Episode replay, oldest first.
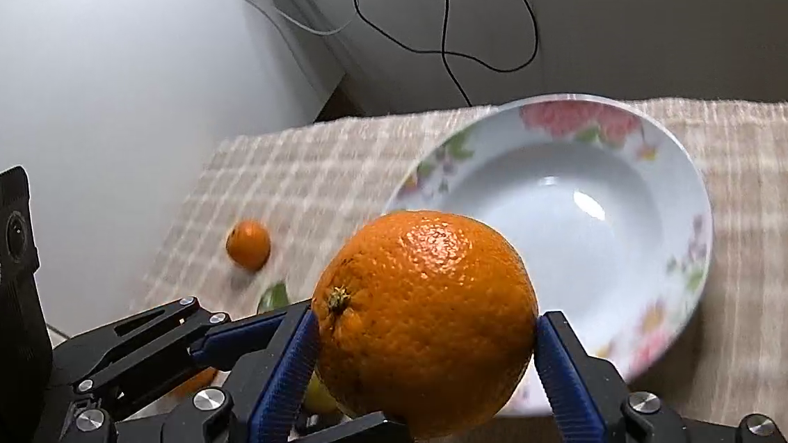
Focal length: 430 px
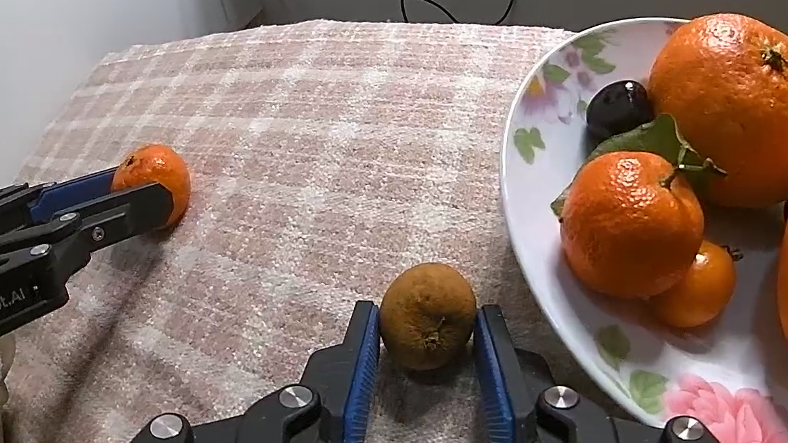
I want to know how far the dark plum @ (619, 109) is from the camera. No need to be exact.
I'd say 5 inches.
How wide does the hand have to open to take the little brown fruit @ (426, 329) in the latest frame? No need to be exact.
That'd be about 1 inch.
